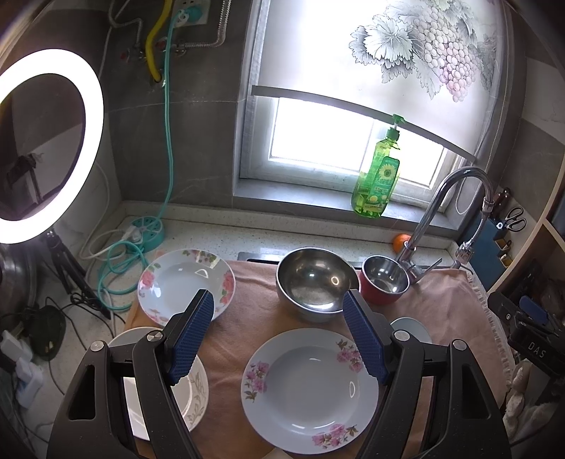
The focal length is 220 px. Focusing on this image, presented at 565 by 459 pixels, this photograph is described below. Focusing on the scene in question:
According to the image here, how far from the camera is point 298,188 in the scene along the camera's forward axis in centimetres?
62.2

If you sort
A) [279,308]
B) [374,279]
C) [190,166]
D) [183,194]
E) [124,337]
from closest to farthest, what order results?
[124,337] → [279,308] → [374,279] → [190,166] → [183,194]

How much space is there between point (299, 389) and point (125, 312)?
345 millimetres

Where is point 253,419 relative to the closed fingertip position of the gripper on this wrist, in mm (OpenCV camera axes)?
(-33, 201, 69)

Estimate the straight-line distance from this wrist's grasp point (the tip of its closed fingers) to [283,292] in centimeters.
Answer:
19.1

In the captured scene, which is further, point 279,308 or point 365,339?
point 279,308

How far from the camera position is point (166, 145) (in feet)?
1.459

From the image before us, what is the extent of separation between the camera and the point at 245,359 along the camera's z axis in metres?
0.286

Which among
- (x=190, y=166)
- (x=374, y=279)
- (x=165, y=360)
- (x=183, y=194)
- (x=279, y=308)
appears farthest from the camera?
(x=183, y=194)

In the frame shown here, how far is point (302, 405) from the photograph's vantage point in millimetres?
234

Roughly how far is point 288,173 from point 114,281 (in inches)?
21.41

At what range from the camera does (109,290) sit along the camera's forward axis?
347 mm

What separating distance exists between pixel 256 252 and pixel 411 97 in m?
0.597

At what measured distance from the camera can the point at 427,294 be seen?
424 mm

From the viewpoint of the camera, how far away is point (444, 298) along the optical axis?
0.416 metres

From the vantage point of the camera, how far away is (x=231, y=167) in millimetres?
493

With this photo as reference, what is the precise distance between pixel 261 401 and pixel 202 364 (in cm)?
10.4

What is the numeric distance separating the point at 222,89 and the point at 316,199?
373mm

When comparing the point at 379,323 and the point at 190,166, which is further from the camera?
the point at 190,166

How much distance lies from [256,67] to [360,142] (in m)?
0.375

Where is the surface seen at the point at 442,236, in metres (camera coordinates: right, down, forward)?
(0.595, 0.009, 0.630)

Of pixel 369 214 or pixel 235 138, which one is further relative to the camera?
pixel 369 214

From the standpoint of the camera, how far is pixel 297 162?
619 millimetres

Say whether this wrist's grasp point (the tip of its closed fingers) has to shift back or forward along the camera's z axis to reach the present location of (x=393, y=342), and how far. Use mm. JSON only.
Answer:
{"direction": "back", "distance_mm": 63}

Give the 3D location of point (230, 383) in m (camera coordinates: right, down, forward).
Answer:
(-0.071, 0.215, 0.254)

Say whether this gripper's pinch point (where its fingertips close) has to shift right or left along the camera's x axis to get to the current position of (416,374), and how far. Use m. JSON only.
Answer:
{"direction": "right", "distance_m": 0.045}

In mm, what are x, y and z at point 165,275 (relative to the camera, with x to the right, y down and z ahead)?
(-217, 79, 370)
